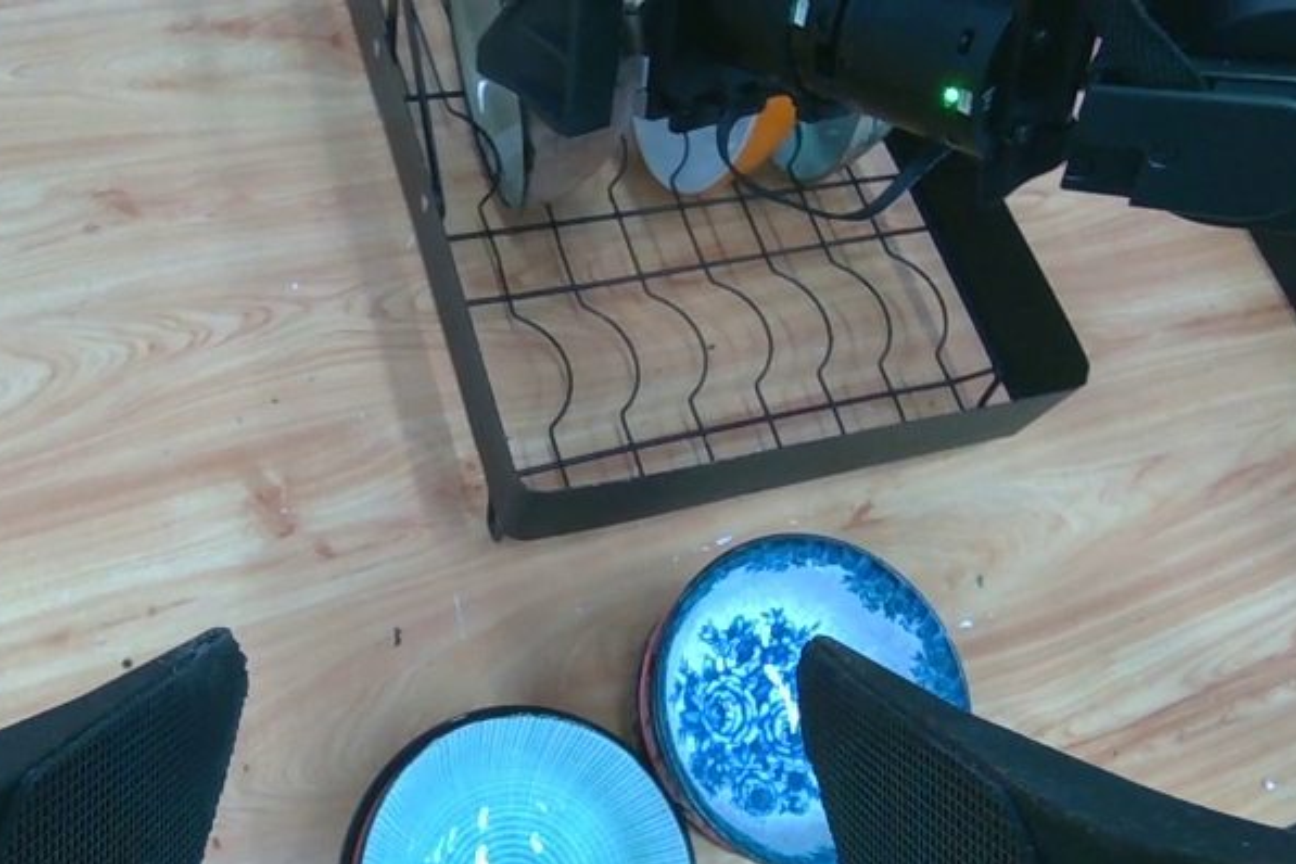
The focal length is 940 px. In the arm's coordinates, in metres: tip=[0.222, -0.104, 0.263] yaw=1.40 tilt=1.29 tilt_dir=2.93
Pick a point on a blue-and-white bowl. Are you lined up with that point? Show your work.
Blue-and-white bowl: at (795, 587)
Where the gripper would land, going straight down: (445, 798)
Offset right in the image ≈ 0.130 m
Offset up in the image ≈ 0.083 m
Image right, in the arm's axes = (cos(yaw), sin(yaw)) = (cos(1.40), sin(1.40)) = (0.170, 0.985)
Image up, in the arm's axes = (-sin(yaw), cos(yaw)) = (-0.985, 0.170)
Move = offset right * image right + offset up * image up = 0.130 * (0.170, 0.985) + 0.083 * (-0.985, 0.170) = (-0.060, 0.142) m
Goal = tip + move = (0.222, -0.104) + (-0.060, 0.142) = (0.162, 0.038) m
Distance to move = sqrt((-0.060)^2 + 0.142^2) = 0.154 m
Lined up (within 0.02 m)? 0.154 >= 0.02, so no
